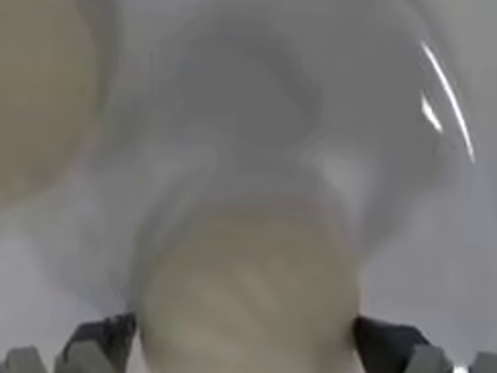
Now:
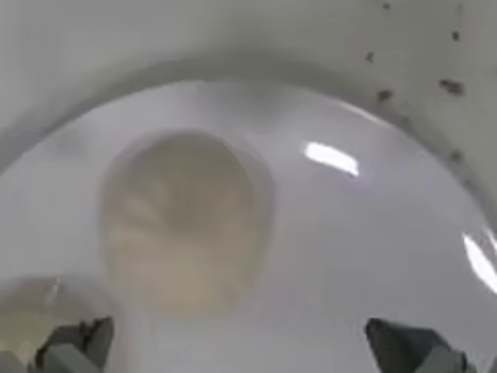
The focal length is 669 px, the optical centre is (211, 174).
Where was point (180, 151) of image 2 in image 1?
out of view
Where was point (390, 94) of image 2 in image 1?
out of view
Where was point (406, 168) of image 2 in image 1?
out of view
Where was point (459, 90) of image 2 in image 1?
out of view
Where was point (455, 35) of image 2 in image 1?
out of view
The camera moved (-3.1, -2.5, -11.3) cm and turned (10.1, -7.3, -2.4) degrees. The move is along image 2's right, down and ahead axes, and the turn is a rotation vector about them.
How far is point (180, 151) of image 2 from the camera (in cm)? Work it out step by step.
Same point in image 1: out of view, so can't triangulate
Depth ≈ 33.3 cm
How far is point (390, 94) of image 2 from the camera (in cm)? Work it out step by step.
Same point in image 1: out of view, so can't triangulate
Depth ≈ 36.7 cm
